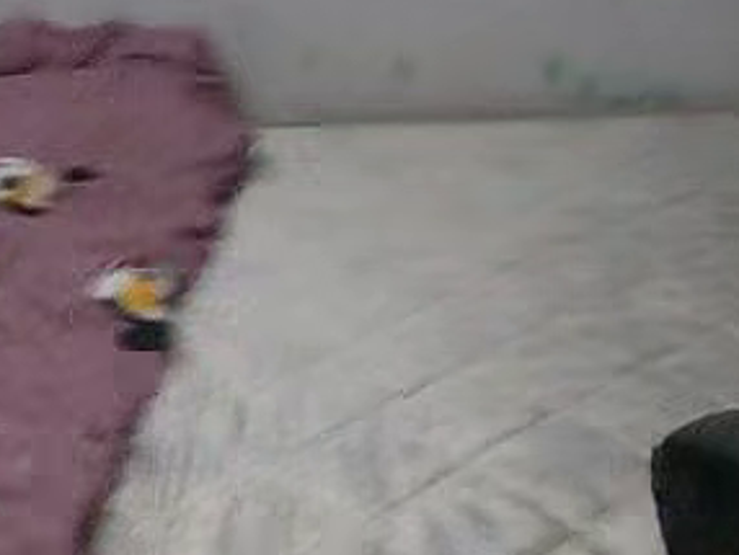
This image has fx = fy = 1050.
1. What's the distance to point (x=205, y=130) from the camera position?
Approximately 120.4 cm
2. Let me know whether point (x=577, y=241) is farther from the camera than 80 cm.
Yes
3. Please report the distance between the lens and point (x=605, y=336).
Approximately 89.0 cm
4. Quick one: depth of point (x=727, y=318)?
Approximately 91.2 cm
5. I want the one farther from the camera, point (x=182, y=499) or point (x=507, y=287).
Point (x=507, y=287)
